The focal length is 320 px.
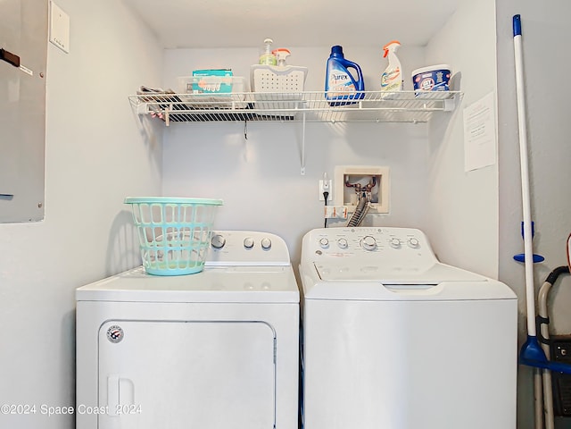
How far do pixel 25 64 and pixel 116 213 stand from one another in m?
0.64

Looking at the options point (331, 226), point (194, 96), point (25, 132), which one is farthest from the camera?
point (331, 226)

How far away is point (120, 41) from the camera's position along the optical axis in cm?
141

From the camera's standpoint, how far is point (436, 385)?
1.02 m

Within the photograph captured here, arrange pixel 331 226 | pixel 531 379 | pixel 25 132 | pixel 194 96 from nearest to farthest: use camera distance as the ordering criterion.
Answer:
1. pixel 25 132
2. pixel 531 379
3. pixel 194 96
4. pixel 331 226

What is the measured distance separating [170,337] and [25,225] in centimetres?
52

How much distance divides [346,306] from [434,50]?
1484mm

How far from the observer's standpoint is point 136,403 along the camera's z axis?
104 centimetres

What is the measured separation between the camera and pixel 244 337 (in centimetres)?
103

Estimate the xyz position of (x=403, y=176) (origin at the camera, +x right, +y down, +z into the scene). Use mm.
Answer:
(676, -217, 1855)

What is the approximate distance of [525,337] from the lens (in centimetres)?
121

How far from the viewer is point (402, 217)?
6.07 ft

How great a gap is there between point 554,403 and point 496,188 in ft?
2.60

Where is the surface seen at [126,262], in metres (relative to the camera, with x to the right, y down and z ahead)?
(-0.72, 0.22, 1.46)

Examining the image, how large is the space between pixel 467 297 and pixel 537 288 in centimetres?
40

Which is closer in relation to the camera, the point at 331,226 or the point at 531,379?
the point at 531,379

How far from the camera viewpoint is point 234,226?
187 centimetres

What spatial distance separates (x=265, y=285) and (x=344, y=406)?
0.45 meters

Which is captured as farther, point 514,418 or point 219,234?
point 219,234

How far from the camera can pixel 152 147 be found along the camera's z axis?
1.74 meters

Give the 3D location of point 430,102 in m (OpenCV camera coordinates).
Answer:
(0.71, -0.55, 1.60)

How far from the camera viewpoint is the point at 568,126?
1195mm

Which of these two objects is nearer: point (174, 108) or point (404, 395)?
point (404, 395)
